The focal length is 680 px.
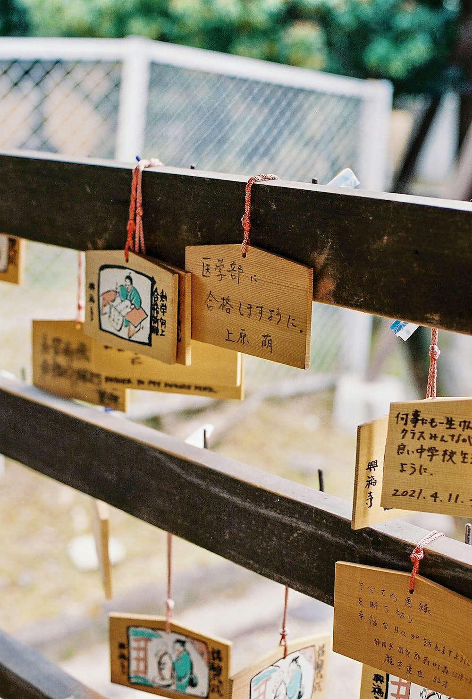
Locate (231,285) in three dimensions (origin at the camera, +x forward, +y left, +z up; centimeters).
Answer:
(74, 1, 7)

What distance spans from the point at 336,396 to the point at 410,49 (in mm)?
3711

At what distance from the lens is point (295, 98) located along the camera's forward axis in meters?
3.66

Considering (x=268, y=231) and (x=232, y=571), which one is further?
(x=232, y=571)

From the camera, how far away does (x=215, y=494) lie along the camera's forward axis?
84cm

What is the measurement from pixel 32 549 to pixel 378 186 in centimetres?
288

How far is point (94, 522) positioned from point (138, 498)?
0.28 m

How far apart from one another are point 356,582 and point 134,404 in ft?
9.41

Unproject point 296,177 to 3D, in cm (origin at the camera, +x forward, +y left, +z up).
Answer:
(379, -33, 95)

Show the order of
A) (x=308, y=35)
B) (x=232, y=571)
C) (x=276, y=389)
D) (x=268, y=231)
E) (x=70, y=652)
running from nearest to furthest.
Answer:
(x=268, y=231) < (x=70, y=652) < (x=232, y=571) < (x=276, y=389) < (x=308, y=35)

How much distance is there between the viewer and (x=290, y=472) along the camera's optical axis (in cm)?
346

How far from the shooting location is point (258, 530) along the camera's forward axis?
0.81 m

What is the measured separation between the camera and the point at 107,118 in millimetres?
3045

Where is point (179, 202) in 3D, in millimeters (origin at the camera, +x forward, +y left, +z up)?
(782, 65, 167)

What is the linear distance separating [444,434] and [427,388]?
0.09m

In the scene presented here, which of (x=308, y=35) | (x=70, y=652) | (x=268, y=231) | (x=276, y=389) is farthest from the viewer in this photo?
(x=308, y=35)

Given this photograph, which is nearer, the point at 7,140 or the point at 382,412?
the point at 7,140

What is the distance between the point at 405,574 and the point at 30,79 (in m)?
2.64

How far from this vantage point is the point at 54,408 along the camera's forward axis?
3.40 feet

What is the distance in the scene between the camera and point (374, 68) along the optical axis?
639 centimetres

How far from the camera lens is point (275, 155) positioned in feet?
12.1

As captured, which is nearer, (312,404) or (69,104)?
(69,104)

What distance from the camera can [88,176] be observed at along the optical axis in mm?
878
